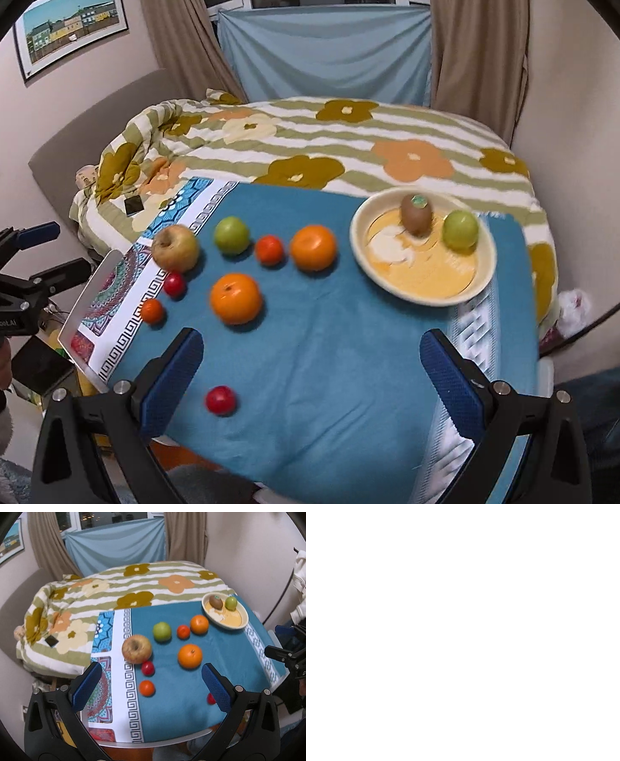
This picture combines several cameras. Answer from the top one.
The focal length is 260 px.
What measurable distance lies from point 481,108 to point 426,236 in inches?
52.83

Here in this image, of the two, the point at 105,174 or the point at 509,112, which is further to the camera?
the point at 509,112

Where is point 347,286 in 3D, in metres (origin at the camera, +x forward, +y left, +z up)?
(0.314, -0.045, -0.042)

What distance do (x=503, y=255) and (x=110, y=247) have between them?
3.529ft

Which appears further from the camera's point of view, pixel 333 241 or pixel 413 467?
pixel 333 241

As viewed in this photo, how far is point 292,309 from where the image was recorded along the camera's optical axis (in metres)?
0.302

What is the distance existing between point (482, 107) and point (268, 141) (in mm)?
1206

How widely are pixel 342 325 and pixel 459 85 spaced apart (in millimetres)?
1406

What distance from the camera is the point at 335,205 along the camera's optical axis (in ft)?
1.367

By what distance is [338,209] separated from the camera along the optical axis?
407mm

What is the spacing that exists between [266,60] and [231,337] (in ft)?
5.469

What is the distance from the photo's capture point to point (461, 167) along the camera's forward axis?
0.758 m

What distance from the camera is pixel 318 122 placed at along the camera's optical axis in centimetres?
103.8

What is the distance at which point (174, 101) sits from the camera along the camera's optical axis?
1222 mm

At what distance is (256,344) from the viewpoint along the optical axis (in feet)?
0.912

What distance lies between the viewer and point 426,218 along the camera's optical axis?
0.327m

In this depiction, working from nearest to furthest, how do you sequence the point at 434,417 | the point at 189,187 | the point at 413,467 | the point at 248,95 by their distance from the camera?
the point at 413,467, the point at 434,417, the point at 189,187, the point at 248,95

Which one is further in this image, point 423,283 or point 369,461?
point 423,283

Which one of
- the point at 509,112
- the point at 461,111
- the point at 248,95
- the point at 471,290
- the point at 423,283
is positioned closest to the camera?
the point at 471,290

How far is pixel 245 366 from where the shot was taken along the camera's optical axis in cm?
26.1

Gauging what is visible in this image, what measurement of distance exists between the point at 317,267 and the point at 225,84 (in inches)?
67.39

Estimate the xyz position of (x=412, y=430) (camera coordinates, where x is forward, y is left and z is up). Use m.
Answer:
(0.198, -0.102, -0.176)

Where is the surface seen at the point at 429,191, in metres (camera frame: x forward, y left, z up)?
(0.363, -0.184, 0.094)
